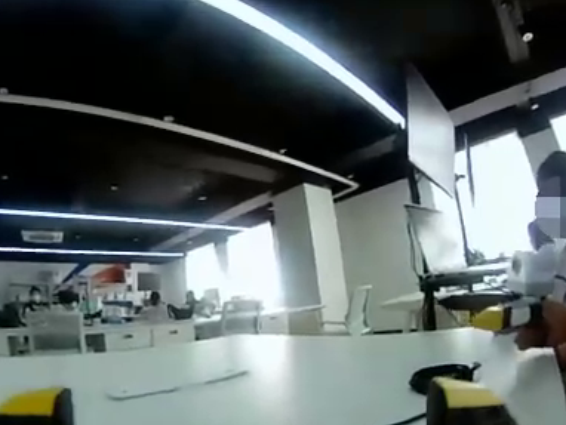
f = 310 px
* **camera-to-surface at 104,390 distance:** 0.44 m
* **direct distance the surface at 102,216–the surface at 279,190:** 3.19 m
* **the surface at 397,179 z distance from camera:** 5.33 m
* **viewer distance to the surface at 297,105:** 3.45 m
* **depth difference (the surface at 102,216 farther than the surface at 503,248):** 1.14 m
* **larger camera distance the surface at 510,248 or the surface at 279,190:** The surface at 279,190
